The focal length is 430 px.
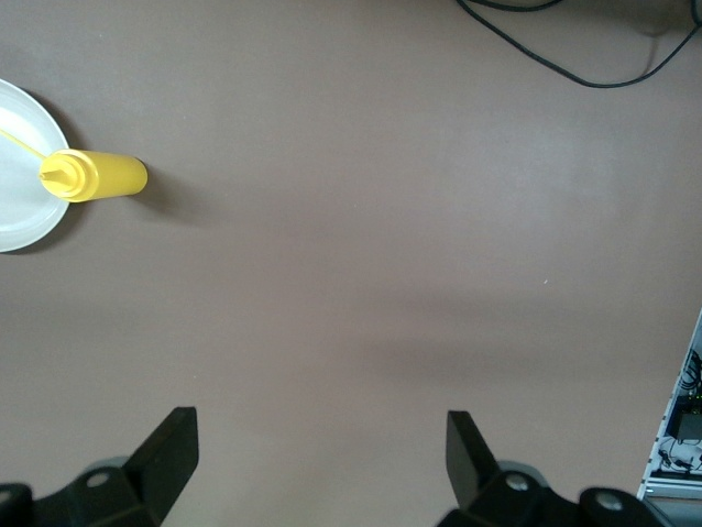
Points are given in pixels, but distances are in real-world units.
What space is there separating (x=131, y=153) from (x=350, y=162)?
0.874ft

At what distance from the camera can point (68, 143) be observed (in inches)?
19.82

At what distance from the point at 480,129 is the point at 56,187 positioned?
0.478 metres

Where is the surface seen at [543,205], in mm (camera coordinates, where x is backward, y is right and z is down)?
(-587, 266, -81)

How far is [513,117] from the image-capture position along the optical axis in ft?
1.830

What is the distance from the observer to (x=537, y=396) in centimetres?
64.5

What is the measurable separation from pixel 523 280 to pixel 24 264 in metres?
0.655

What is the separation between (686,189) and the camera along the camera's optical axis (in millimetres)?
607

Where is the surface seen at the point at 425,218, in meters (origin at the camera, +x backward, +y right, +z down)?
(-0.571, 0.099, -0.060)

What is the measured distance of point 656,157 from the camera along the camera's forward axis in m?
0.592

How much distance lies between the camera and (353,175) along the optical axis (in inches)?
21.59

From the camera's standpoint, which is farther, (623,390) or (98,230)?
(623,390)

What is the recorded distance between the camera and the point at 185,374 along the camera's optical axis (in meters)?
0.575

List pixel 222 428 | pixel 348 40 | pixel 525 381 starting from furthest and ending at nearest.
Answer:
pixel 525 381
pixel 222 428
pixel 348 40

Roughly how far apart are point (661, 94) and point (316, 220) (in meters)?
0.502

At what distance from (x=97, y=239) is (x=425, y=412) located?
503 mm

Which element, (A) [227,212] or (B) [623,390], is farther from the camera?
(B) [623,390]

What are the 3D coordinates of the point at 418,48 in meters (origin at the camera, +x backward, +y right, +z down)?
(-0.528, 0.084, -0.267)

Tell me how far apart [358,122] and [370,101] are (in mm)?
30

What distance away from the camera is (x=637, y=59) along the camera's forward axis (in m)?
0.562

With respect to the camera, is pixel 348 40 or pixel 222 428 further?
pixel 222 428

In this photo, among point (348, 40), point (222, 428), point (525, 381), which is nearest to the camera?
point (348, 40)

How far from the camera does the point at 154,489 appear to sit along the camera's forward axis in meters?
0.118
